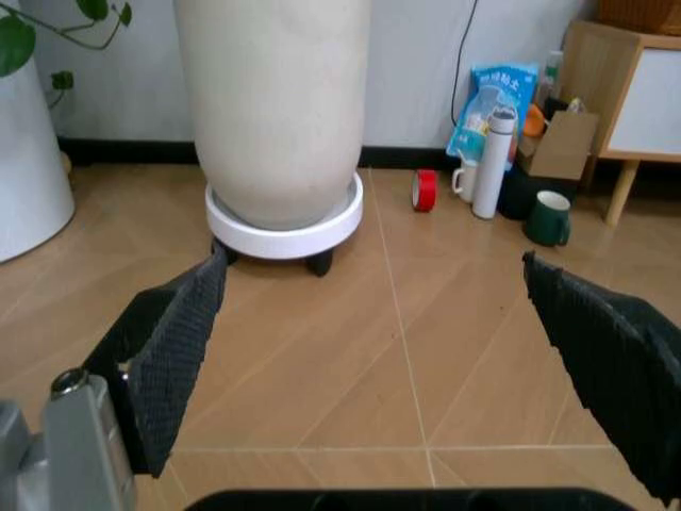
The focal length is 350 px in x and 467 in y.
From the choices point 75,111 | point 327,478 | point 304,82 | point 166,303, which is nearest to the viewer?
point 166,303

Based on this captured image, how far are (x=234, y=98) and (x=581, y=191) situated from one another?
1176mm

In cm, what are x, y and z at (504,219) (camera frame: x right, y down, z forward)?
(50.3, -8.6, 103.2)

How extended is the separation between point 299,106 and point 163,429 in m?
0.59

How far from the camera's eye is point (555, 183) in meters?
0.97

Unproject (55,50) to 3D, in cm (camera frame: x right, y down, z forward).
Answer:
(-88.1, -48.3, 105.3)

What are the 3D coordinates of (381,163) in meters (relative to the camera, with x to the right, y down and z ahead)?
(0.155, -0.255, 1.239)

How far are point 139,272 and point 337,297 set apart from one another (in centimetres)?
47.1

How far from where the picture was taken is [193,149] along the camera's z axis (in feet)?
3.90

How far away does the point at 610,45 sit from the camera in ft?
2.95

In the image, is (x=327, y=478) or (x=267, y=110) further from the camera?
(x=267, y=110)

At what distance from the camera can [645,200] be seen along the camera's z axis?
1155 mm

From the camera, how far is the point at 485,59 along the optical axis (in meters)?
1.12

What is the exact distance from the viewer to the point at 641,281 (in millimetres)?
853

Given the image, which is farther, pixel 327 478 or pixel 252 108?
pixel 252 108

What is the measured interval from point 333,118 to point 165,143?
78.5 centimetres

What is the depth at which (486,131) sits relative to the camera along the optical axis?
1.03m

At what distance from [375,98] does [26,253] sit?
1029 millimetres

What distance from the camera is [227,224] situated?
74.3 centimetres

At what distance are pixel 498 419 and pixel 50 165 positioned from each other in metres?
1.11

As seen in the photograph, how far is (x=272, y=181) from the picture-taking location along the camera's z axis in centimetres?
67.4

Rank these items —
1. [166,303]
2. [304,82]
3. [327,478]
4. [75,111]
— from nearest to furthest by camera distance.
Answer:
[166,303] < [327,478] < [304,82] < [75,111]

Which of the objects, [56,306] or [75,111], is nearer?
[56,306]
